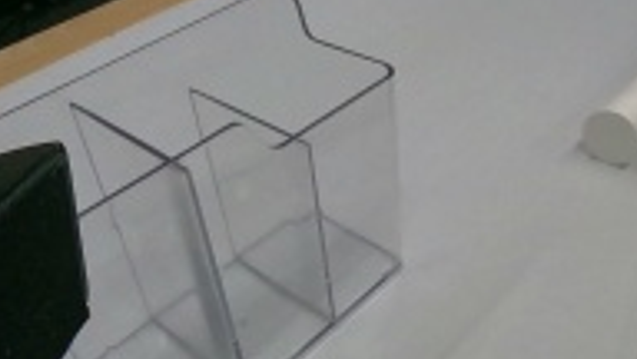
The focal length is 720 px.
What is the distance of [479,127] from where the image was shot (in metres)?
0.357

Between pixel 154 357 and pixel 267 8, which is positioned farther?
pixel 267 8

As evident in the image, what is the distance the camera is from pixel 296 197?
22.0 cm

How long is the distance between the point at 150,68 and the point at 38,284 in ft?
0.537

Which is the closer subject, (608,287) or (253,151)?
(253,151)

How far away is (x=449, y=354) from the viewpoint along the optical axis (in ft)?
0.811

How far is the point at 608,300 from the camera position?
0.843ft

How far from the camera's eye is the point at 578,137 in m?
0.340

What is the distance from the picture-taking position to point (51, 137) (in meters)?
0.220

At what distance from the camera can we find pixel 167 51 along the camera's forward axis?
9.53 inches

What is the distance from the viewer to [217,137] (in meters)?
0.186

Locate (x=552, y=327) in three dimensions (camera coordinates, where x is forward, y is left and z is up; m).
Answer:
(0.251, -0.084, -0.053)

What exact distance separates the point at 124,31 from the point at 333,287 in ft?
1.009

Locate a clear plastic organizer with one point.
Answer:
[213, 240]

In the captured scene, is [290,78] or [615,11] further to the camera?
[615,11]

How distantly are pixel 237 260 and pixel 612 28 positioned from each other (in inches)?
12.22

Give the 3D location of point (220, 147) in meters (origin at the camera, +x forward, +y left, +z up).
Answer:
(0.189, 0.025, 0.008)

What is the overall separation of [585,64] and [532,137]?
7.9cm
